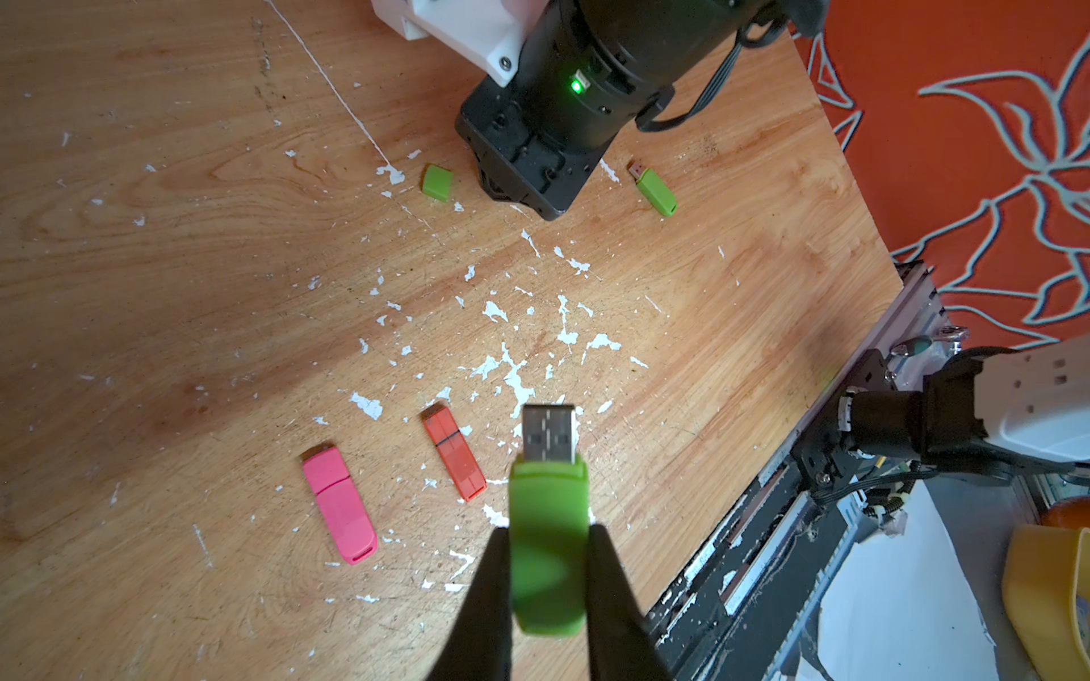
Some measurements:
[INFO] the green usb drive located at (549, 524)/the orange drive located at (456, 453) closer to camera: The green usb drive.
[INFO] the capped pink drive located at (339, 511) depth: 20.7 cm.
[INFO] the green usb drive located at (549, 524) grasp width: 1.8 cm.
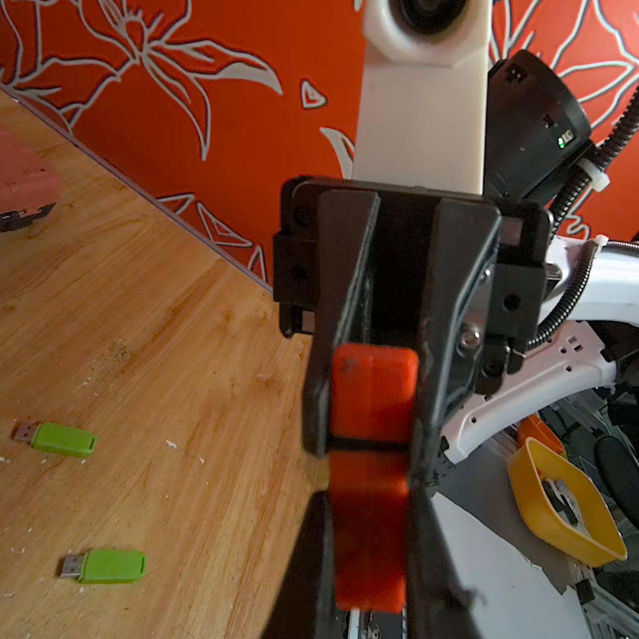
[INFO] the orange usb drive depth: 8.6 cm.
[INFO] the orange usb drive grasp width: 1.5 cm.
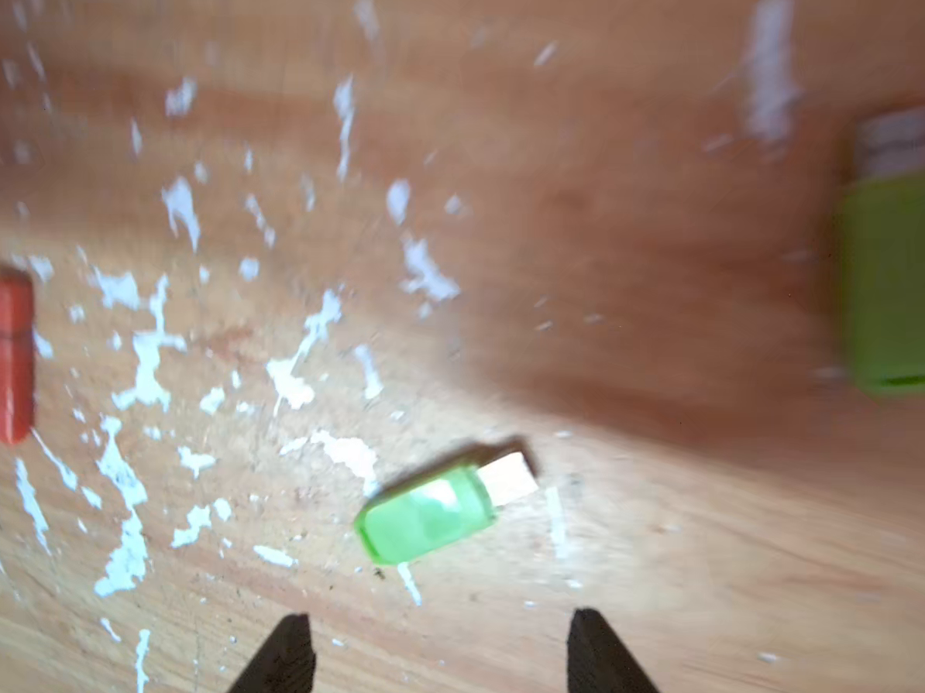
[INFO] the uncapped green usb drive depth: 15.4 cm.
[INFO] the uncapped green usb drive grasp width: 1.9 cm.
